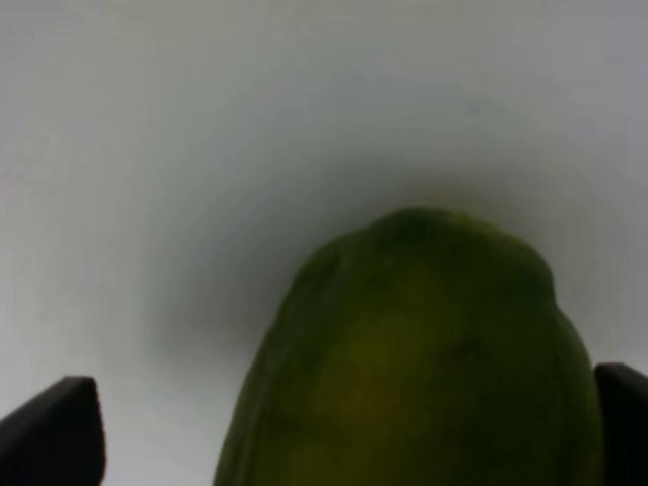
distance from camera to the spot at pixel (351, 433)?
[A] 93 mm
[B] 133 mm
[A]
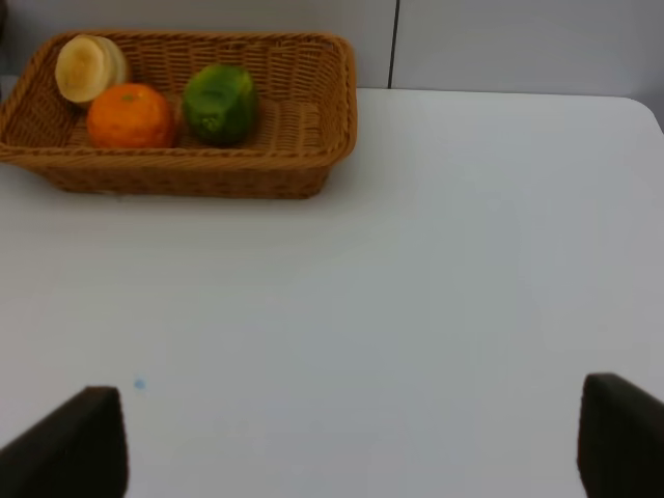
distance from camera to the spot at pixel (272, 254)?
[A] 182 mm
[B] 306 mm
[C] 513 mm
[C]
